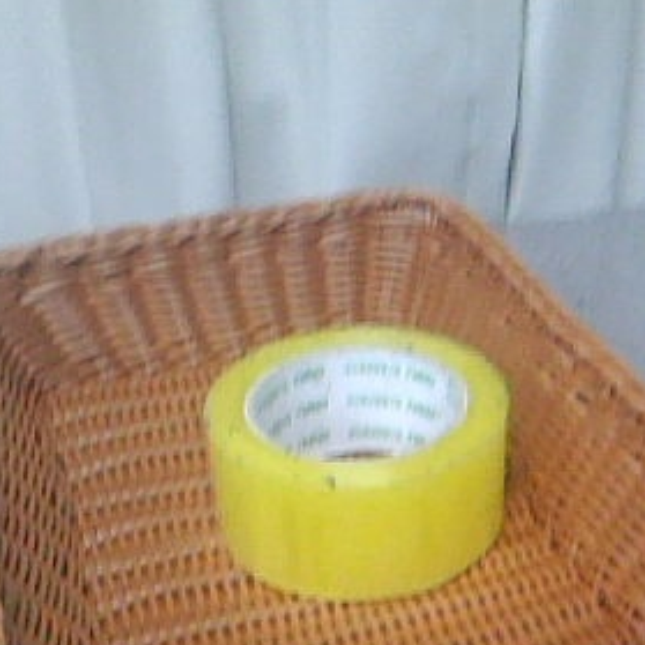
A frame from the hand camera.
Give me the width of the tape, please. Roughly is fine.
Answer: 4 inches
